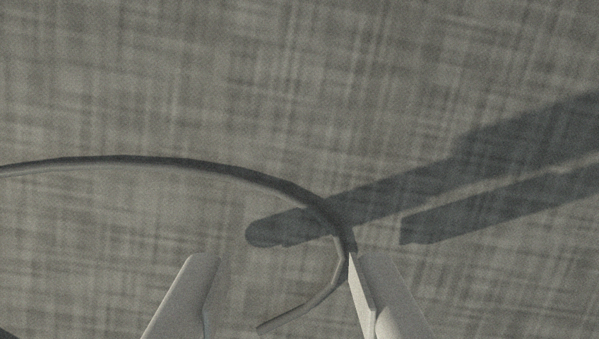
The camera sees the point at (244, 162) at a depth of 4.9 inches.
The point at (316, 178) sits 5.0 inches from the camera.
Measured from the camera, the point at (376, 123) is 4.8 inches away.
